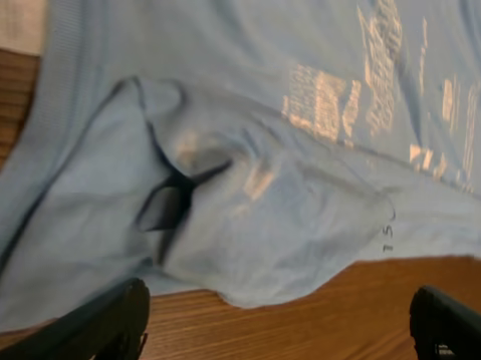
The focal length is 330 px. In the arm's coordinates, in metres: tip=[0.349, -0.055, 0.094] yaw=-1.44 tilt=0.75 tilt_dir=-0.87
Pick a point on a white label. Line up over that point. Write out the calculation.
White label: at (7, 20)
Spot straight below the gripper: (162, 229)
Offset right in the image ≈ -0.060 m
Offset up in the image ≈ 0.096 m
Image right, in the arm's axes = (cos(yaw), sin(yaw)) = (cos(-1.44), sin(-1.44)) = (0.130, -0.991)
Image up, in the arm's axes = (-sin(yaw), cos(yaw)) = (0.991, 0.130)
Move = offset right × image right + offset up × image up = -0.060 × (0.130, -0.991) + 0.096 × (0.991, 0.130) = (0.087, 0.072) m
Target = tip + move = (0.349, -0.055) + (0.087, 0.072) = (0.436, 0.017) m
Distance to move = √(0.087² + 0.072²) = 0.113 m
Lined up to begin with (within 0.02 m)? 0.113 ≥ 0.02, so no
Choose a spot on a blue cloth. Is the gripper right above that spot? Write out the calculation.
Blue cloth: at (353, 104)
Spot straight below the gripper: (162, 229)
Offset right in the image ≈ 0.156 m
Offset up in the image ≈ 0.082 m
Image right, in the arm's axes = (cos(yaw), sin(yaw)) = (cos(-1.44), sin(-1.44)) = (0.130, -0.991)
Image up, in the arm's axes = (-sin(yaw), cos(yaw)) = (0.991, 0.130)
Move = offset right × image right + offset up × image up = 0.156 × (0.130, -0.991) + 0.082 × (0.991, 0.130) = (0.102, -0.144) m
Target = tip + move = (0.349, -0.055) + (0.102, -0.144) = (0.451, -0.199) m
Distance to move = √(0.102² + (-0.144)²) = 0.176 m
Lined up (within 0.02 m)? 0.176 ≥ 0.02, so no
